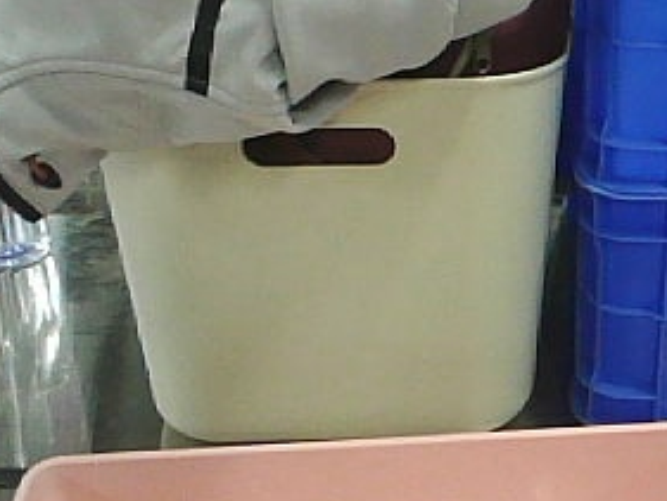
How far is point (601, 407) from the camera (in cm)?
68.9
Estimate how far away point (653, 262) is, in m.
0.64
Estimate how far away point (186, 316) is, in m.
0.64
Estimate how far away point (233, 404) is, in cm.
66.4
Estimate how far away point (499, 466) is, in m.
0.54
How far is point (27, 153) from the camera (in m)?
0.50
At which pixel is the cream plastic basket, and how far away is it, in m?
(376, 264), 0.626 m
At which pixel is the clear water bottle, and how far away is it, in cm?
(3, 236), 87.0 cm
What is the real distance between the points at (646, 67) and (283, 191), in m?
0.20
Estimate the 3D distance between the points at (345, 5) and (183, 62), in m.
0.07
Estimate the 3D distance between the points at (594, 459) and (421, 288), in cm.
14.7
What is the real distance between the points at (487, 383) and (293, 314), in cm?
11.7
